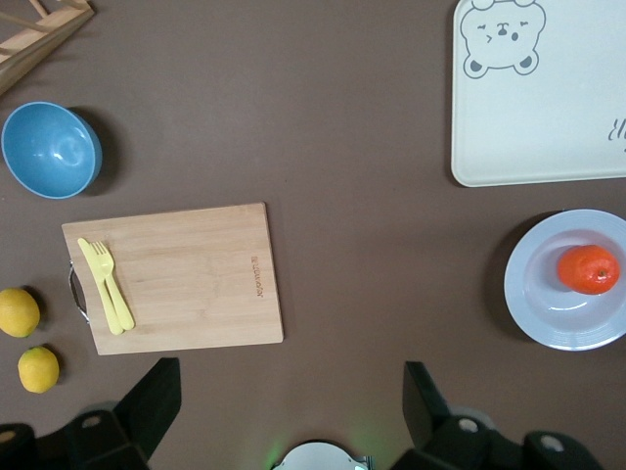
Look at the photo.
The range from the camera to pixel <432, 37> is 0.531 m.
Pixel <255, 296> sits 0.627 m from the camera.
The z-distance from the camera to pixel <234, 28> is 0.537 m.
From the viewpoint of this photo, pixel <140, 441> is 0.116 m away.
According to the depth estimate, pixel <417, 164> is 0.576 m from the camera.
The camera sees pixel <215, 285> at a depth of 0.624 m.
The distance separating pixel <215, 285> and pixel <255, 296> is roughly 0.068 m.
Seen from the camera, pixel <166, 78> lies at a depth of 0.557 m.
